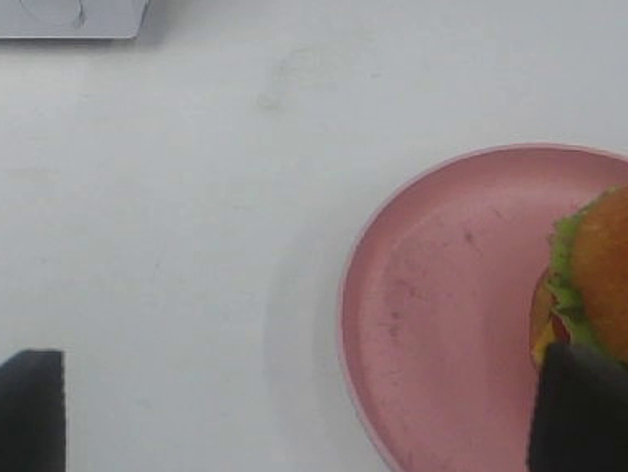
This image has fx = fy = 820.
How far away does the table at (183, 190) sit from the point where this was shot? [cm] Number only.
45.0
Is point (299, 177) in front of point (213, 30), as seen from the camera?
Yes
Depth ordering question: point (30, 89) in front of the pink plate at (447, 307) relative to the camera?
No
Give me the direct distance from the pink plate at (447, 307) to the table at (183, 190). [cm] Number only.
15.6
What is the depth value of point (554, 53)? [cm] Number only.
51.0
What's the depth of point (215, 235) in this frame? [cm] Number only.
43.2
